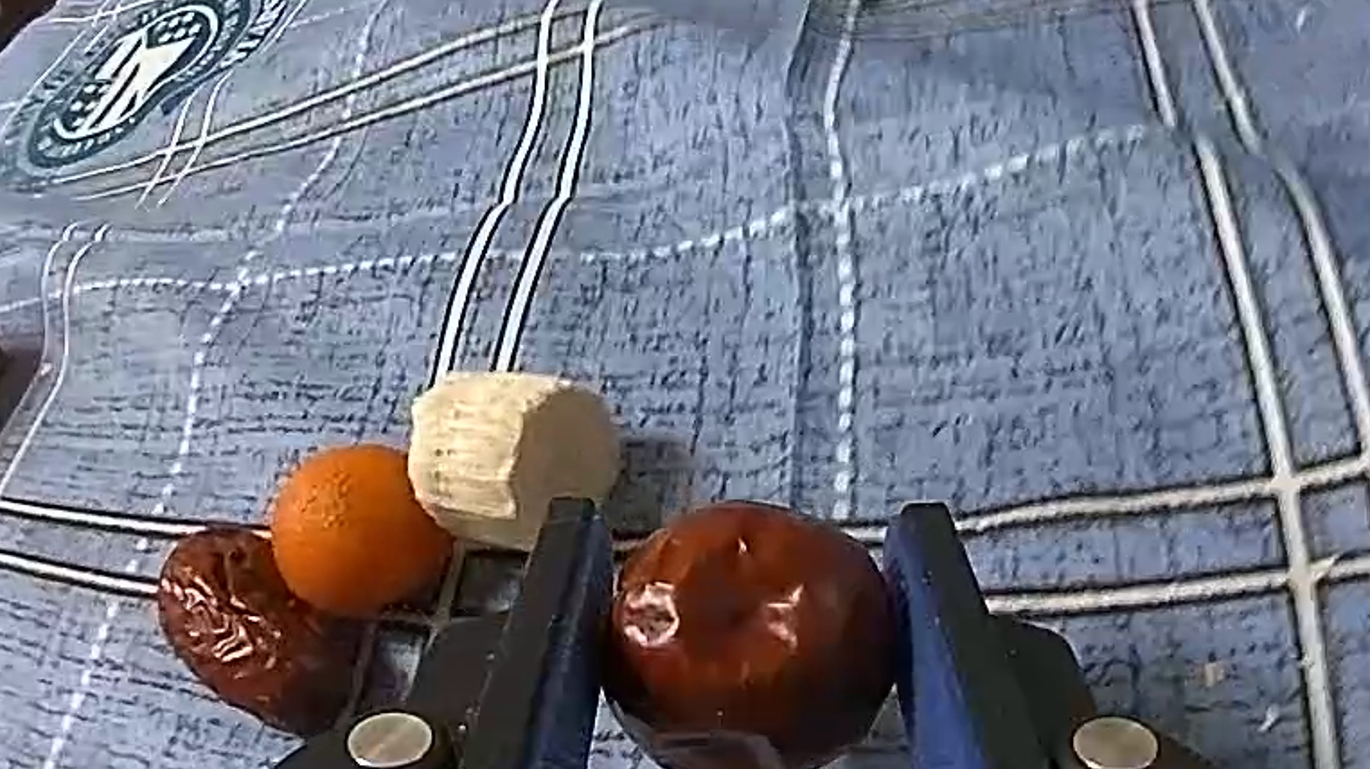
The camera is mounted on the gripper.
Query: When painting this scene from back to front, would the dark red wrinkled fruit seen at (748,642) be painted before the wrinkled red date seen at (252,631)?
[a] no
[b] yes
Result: [a] no
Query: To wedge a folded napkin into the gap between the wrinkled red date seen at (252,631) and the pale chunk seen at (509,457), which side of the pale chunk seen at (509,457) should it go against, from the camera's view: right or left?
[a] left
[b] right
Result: [a] left
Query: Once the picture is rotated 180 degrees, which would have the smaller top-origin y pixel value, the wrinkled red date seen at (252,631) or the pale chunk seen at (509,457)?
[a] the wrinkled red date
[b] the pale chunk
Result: [a] the wrinkled red date
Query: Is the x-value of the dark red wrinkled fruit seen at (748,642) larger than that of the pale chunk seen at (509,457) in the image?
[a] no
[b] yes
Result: [b] yes
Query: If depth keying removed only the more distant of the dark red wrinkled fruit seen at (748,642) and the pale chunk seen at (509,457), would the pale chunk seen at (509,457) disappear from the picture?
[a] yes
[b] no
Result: [a] yes
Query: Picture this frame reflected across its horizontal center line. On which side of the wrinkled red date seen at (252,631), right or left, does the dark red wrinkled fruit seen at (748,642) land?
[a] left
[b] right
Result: [b] right
